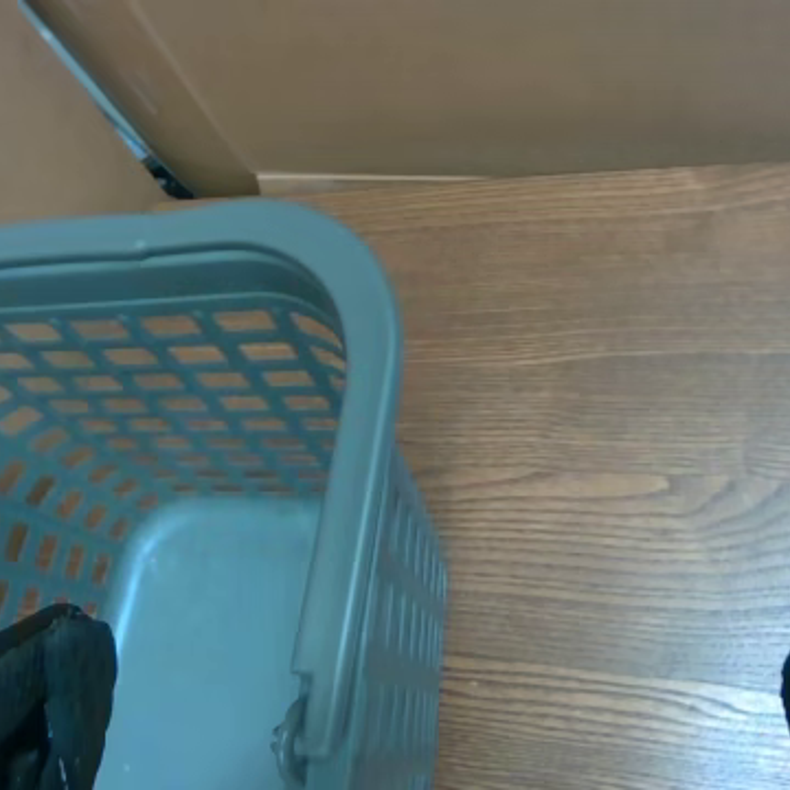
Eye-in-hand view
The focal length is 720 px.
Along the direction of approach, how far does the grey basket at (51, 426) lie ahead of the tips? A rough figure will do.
Roughly 28 cm ahead of the tips.

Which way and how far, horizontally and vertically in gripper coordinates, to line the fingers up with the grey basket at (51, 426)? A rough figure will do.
Go 22 cm left and 12 cm down.

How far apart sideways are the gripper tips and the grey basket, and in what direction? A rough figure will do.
22 cm left, more or less.

